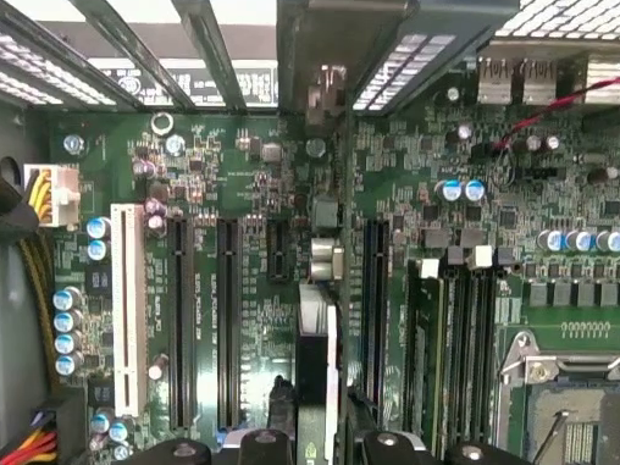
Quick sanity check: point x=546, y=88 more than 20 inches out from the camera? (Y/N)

N

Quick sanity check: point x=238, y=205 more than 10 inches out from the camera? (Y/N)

N

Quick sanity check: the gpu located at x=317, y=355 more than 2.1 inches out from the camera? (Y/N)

Y

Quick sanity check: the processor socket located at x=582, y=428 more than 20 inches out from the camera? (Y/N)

N

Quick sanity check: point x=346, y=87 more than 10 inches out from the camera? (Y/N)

N

